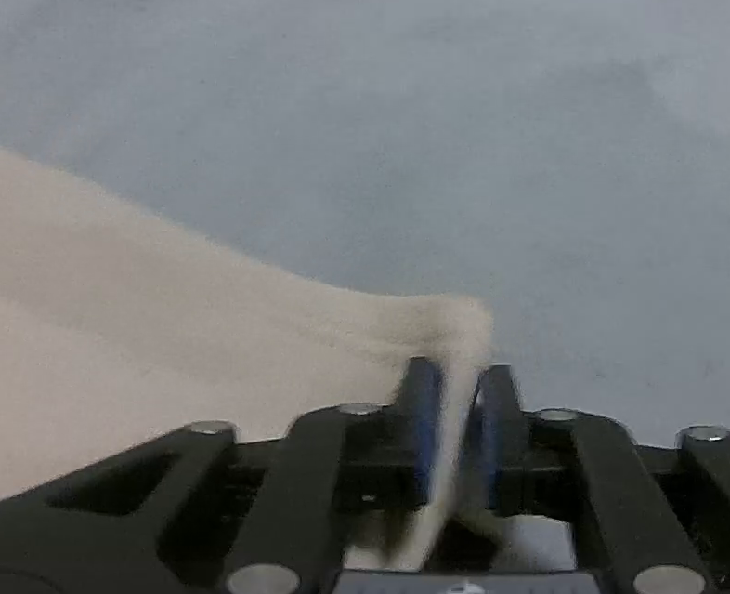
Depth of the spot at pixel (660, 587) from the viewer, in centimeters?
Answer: 5.6cm or so.
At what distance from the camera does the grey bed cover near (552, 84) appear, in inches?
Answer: Roughly 11.3in from the viewpoint.
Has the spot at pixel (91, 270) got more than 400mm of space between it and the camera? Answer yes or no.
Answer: no
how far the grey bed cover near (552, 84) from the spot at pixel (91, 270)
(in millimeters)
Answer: The distance is about 217mm.
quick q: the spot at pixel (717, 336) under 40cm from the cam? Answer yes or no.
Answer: yes
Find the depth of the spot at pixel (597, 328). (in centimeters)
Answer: It's 18.8cm away.
